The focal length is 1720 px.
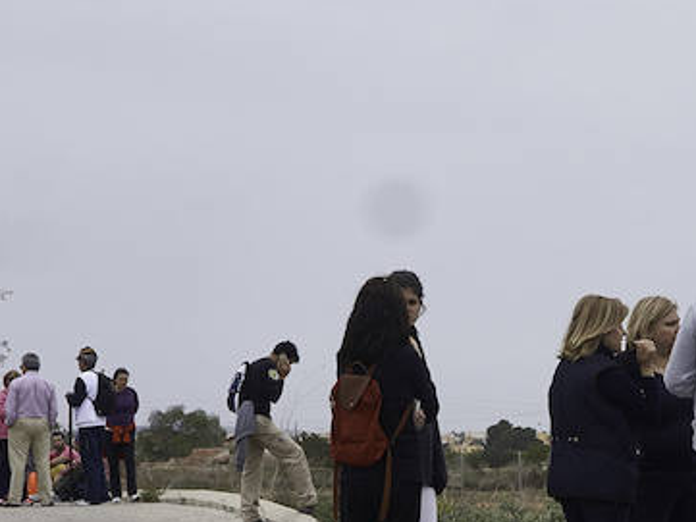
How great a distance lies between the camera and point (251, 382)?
15.2 meters

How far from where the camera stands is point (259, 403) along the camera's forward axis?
1530 cm

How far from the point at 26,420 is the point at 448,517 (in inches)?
257

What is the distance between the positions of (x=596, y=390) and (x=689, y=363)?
0.47 meters

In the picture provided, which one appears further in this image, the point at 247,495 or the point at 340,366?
the point at 247,495

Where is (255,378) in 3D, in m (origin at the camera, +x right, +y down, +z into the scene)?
(-0.81, 1.04, 15.23)

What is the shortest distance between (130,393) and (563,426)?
14.0 m

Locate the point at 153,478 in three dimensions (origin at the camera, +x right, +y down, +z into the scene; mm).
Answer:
(-4157, 4674, 36999)

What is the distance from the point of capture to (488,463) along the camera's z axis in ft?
169

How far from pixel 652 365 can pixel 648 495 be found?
0.78 meters

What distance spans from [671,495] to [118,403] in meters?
13.7

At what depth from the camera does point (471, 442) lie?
58.8m

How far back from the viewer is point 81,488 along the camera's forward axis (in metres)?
23.6

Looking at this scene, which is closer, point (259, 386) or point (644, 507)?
point (644, 507)

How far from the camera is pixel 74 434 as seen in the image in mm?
23608

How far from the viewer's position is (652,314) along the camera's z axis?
8.01 metres

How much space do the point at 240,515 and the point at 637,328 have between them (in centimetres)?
907

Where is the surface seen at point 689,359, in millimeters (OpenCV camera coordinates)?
(1504, 434, 7480)

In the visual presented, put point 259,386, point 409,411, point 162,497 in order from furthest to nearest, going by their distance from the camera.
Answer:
point 162,497
point 259,386
point 409,411

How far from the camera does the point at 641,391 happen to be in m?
7.71

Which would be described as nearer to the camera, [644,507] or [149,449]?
[644,507]

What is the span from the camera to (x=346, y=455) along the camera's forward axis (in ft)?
25.2

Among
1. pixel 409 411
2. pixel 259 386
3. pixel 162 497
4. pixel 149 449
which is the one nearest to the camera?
pixel 409 411
